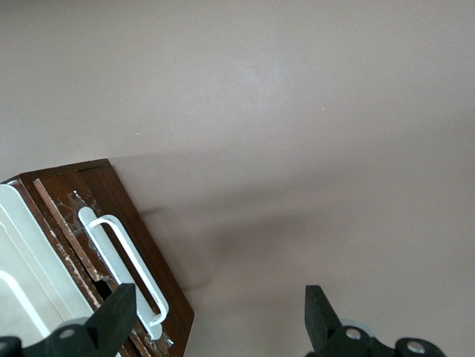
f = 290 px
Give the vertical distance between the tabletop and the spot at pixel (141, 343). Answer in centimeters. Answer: It's 20.4cm up.
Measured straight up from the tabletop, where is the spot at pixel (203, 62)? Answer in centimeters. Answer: Its height is 0.0cm.
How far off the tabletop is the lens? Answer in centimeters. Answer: The camera is at 52.3cm.
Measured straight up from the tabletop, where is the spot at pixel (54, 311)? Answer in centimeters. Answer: Its height is 26.4cm.
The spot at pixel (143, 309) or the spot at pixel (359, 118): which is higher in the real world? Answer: The spot at pixel (143, 309) is higher.
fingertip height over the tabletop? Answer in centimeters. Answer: The drop is 37.4cm.
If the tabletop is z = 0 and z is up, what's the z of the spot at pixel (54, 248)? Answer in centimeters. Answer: Its height is 22.3cm.
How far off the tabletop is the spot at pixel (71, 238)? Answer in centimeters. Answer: Its height is 20.9cm.
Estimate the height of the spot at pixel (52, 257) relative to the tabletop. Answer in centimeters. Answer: It's 22.9cm up.
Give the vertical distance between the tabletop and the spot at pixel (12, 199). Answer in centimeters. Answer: Its height is 23.2cm.
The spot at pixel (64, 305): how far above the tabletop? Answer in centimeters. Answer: Its height is 25.2cm.
